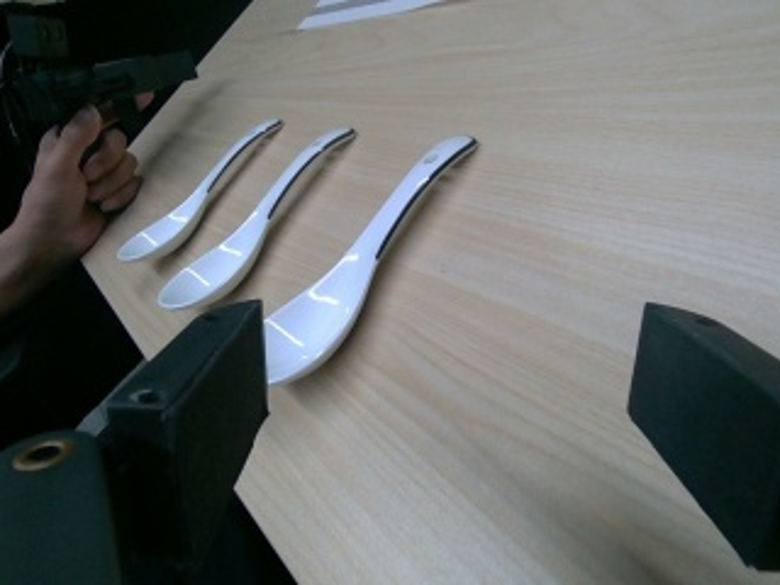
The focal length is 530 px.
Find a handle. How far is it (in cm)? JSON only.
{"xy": [457, 147], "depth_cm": 21.7}
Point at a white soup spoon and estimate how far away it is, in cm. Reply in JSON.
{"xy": [308, 325], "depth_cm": 19.8}
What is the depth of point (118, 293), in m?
0.360
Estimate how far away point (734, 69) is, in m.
0.166
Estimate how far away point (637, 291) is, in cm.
14.5
